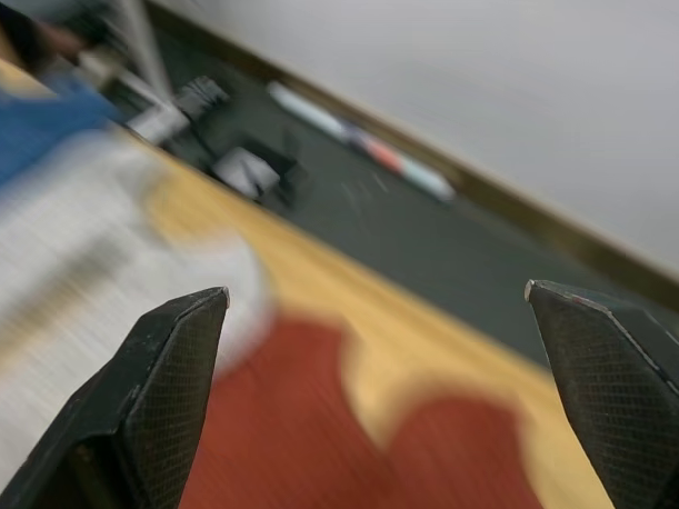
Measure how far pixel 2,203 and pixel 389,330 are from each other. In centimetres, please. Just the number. 24.0
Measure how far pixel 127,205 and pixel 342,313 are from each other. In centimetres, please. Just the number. 14.7
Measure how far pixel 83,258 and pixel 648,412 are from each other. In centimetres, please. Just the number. 25.7
